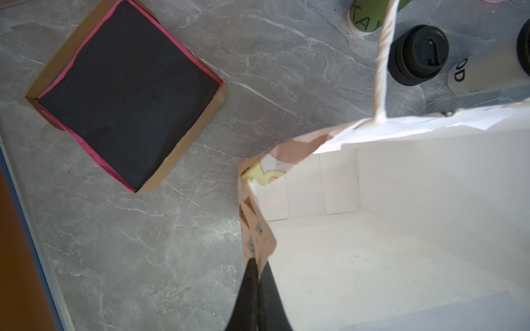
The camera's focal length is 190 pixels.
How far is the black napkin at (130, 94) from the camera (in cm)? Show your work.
True span ≈ 19.3 cm
Edge pixels: (87, 142), (175, 45)
Span in pixels = √((175 − 87)² + (142 − 45)²) = 131 px
Distance from the camera = focal length × true span / span in pixels = 190 × 19.3 / 131 = 28.0 cm
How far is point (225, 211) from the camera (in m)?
0.34
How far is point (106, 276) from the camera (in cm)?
32.8
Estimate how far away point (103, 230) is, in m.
0.33
